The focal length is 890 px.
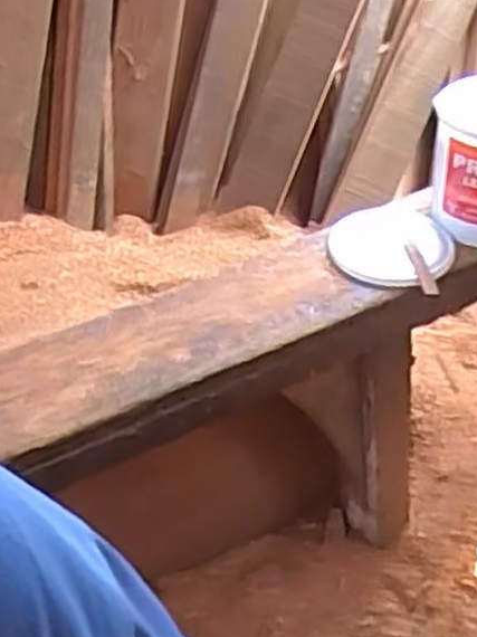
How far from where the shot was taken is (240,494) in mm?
1457

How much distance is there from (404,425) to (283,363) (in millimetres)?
359

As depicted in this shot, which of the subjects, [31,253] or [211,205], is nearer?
[31,253]

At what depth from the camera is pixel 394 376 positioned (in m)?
1.316

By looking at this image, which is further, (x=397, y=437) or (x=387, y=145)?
(x=387, y=145)

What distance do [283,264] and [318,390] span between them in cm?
18.0

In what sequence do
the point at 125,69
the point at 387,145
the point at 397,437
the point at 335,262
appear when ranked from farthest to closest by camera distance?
the point at 387,145 → the point at 125,69 → the point at 397,437 → the point at 335,262

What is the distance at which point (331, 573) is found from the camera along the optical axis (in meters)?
1.484

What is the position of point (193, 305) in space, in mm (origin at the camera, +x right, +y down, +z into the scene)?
(-59, -18, 1186)

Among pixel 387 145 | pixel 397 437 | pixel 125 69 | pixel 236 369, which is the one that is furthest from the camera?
pixel 387 145

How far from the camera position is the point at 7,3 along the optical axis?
1.425 m

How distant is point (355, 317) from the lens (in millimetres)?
1173

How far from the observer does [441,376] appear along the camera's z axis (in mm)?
1654

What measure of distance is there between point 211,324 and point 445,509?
611mm

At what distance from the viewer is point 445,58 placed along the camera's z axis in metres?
1.725

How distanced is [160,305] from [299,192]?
25.25 inches

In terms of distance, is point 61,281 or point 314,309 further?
point 61,281

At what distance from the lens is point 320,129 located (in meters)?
1.676

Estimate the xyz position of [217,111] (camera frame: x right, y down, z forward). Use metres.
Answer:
(-0.039, -0.386, 1.626)

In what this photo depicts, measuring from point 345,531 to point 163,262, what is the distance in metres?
0.564

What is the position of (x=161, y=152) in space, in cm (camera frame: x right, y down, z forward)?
(-14.5, -31.2, 164.8)

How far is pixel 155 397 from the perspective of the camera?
41.75 inches

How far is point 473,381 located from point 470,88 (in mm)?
655
